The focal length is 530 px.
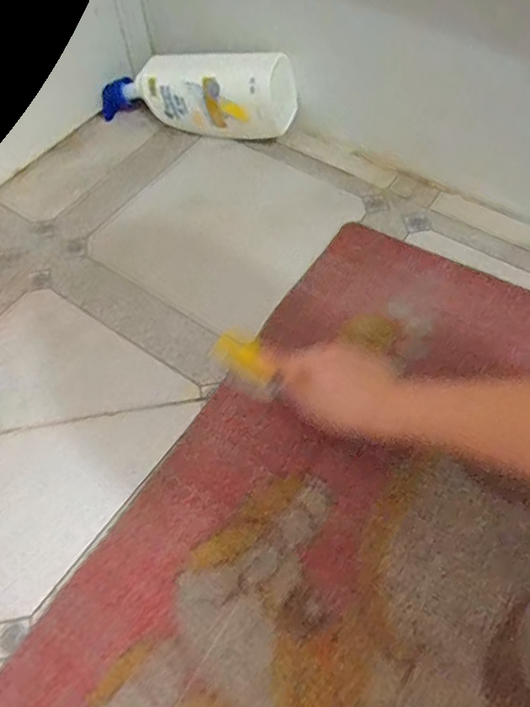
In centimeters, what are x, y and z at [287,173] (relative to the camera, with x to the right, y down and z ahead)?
(2.7, -22.1, 65.2)

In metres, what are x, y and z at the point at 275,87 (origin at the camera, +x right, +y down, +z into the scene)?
(0.012, -0.309, 0.617)

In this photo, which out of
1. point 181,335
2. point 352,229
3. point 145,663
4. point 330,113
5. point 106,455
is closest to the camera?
point 145,663

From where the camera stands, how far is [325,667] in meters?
0.38

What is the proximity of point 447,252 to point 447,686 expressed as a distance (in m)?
0.41

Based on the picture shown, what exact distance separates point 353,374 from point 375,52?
1.243 feet

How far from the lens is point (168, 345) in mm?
535

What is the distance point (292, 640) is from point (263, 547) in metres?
0.07

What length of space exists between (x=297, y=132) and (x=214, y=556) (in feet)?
1.74

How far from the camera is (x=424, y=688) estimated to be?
37.5cm

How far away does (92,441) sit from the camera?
1.582 feet

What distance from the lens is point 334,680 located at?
38.0 centimetres

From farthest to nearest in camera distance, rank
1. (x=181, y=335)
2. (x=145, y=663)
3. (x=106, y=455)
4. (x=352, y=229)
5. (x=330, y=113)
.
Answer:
(x=330, y=113), (x=352, y=229), (x=181, y=335), (x=106, y=455), (x=145, y=663)

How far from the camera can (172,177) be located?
654mm

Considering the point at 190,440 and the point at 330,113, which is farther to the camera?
the point at 330,113

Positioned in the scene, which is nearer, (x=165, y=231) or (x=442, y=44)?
(x=442, y=44)

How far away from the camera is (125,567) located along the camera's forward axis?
42.4 centimetres

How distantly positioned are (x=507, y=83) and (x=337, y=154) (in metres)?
0.22

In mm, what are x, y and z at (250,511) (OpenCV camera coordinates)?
(-12, 132, 443)

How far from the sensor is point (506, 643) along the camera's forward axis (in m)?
0.39

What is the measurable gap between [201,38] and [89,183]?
25.4 cm

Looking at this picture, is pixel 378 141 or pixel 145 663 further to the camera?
pixel 378 141

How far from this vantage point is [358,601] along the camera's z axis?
1.323 ft
